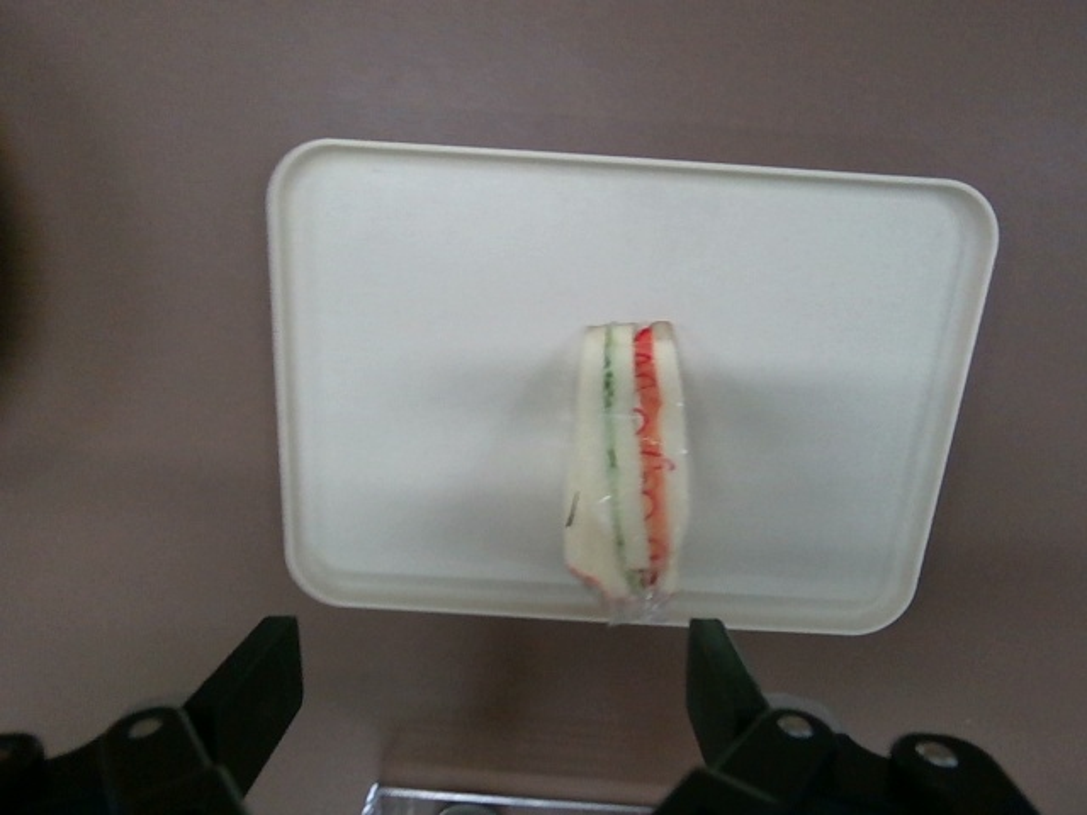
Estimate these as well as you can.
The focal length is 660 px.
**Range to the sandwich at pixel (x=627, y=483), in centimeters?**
30.7 cm

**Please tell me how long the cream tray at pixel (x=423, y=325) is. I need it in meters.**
0.384 m

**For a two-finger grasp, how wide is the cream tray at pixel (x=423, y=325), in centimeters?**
26.7 cm

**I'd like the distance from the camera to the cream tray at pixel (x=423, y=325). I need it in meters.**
0.363 m

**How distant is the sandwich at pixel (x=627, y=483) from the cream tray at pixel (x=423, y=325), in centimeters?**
14.4 cm

